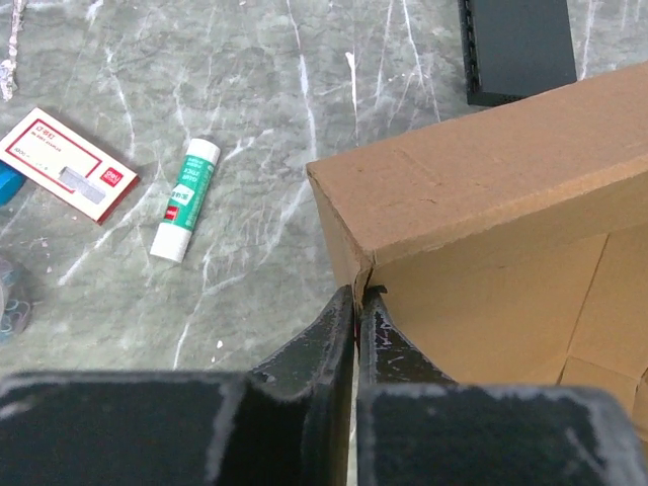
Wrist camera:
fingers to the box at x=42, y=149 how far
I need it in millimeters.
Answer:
237 millimeters
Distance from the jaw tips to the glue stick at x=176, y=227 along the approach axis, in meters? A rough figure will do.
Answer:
0.10 meters
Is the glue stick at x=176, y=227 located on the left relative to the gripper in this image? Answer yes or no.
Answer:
Yes
